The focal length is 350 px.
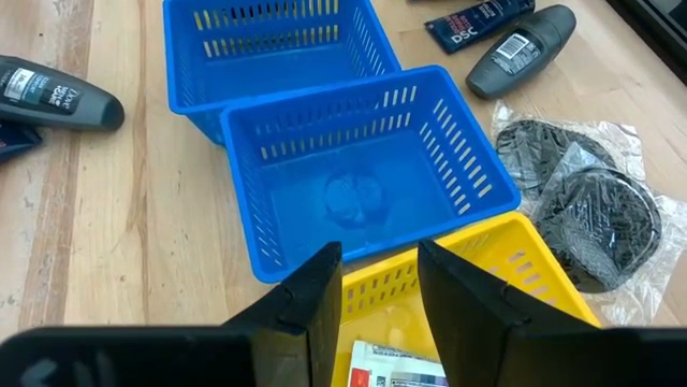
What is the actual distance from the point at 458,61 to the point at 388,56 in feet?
0.389

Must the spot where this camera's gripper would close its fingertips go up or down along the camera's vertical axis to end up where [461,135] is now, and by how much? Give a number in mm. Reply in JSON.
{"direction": "up", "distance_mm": 58}

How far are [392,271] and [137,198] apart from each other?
186 millimetres

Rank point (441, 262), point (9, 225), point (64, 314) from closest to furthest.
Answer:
1. point (441, 262)
2. point (64, 314)
3. point (9, 225)

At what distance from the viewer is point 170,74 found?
219mm

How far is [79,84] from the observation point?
253 mm

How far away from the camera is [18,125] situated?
254mm

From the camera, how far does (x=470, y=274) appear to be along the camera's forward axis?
79mm

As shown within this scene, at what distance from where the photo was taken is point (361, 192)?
253 mm

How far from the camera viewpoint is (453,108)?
230mm

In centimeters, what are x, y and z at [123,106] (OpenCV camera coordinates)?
(-18.0, -7.2, 27.9)

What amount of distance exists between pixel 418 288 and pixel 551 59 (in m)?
0.239

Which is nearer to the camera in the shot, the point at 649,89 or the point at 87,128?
the point at 87,128

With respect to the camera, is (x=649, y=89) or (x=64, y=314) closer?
(x=64, y=314)

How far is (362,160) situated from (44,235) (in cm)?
22.2

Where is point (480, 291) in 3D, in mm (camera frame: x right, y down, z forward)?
(27, 19, 70)

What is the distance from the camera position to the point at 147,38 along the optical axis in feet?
1.037

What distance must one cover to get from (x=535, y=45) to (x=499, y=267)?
7.87 inches

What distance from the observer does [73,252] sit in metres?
0.222

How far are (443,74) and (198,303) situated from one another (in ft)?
0.710

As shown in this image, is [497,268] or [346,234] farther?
[346,234]

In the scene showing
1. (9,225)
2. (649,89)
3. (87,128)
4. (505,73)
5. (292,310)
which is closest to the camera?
(292,310)

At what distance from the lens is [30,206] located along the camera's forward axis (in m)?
0.235

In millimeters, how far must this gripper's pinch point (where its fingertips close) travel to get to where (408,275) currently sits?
90

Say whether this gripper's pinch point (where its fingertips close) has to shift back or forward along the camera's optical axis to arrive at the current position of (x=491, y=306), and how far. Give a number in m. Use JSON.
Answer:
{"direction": "back", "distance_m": 0.045}

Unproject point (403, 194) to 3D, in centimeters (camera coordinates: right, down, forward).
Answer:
(4.2, -0.1, 25.5)

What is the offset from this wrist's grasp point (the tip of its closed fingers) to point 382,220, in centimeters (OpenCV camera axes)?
(1.6, -0.1, 13.5)
